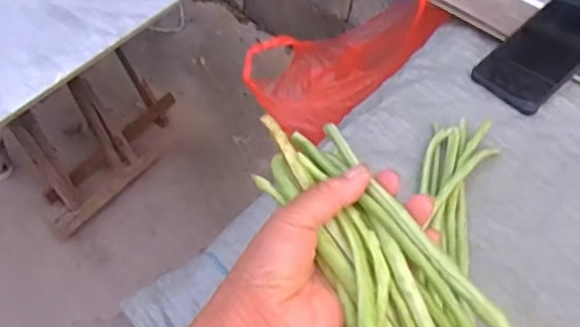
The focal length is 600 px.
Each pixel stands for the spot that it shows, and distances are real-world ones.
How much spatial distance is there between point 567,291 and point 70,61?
0.753m

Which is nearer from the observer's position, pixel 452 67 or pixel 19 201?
pixel 452 67

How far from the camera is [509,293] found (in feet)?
1.686

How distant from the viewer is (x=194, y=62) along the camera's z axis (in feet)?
5.718

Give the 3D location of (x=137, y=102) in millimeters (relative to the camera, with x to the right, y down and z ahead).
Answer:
(-425, -172, 1642)

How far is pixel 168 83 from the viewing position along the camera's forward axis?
1.669 metres

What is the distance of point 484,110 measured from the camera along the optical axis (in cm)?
64.5

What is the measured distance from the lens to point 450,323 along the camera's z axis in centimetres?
34.3

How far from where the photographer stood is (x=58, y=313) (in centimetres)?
122.4

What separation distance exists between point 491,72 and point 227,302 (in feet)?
1.516

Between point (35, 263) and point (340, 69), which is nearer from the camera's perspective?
point (340, 69)

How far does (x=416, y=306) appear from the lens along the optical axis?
0.342 m

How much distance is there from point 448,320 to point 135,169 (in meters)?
1.168

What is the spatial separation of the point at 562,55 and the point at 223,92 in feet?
3.720

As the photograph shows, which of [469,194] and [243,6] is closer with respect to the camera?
[469,194]

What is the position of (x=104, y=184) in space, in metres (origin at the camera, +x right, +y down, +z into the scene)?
(-0.432, 0.046, 1.376)

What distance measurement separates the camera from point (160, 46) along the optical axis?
5.721 ft

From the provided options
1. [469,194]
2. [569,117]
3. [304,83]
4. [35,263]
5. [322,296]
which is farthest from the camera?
[35,263]

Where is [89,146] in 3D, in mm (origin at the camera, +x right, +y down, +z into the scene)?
(-528, -47, 1551)

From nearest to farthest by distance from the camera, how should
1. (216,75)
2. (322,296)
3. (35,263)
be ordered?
1. (322,296)
2. (35,263)
3. (216,75)

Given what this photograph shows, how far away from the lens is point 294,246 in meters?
0.344

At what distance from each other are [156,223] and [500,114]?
0.945m

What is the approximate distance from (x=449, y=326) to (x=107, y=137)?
3.788ft
